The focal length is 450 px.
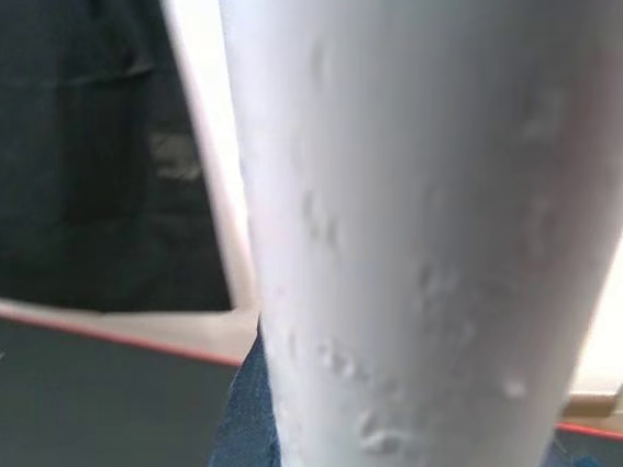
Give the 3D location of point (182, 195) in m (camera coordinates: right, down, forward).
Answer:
(-0.172, -0.051, 0.592)

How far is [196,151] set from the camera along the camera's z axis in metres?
0.562

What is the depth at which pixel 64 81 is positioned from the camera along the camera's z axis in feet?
1.678

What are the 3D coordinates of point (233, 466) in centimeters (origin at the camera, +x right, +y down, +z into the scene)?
(-1.3, 3.8, 7.2)

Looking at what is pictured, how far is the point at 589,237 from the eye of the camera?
7.1 cm

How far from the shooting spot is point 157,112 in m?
0.532

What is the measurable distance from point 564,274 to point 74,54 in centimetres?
56.3

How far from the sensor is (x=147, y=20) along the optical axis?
471mm

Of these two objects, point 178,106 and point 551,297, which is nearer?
point 551,297

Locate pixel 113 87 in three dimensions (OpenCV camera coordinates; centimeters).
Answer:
(-23.0, -17.0, 51.4)

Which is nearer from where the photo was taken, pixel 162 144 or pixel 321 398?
pixel 321 398

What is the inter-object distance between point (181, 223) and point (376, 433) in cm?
58.9

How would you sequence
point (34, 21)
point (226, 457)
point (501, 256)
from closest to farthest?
1. point (501, 256)
2. point (226, 457)
3. point (34, 21)

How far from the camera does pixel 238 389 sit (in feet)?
0.246

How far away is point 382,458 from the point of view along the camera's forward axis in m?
0.061

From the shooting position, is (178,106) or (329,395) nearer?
(329,395)

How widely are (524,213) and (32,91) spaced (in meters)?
0.610

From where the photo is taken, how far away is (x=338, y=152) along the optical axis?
49 mm

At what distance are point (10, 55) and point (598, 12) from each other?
0.611 m

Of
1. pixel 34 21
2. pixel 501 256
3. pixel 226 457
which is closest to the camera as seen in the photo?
pixel 501 256

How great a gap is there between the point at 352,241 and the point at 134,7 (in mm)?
512

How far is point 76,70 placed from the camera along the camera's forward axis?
0.504 meters

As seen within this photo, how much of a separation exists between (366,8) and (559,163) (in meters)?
0.027
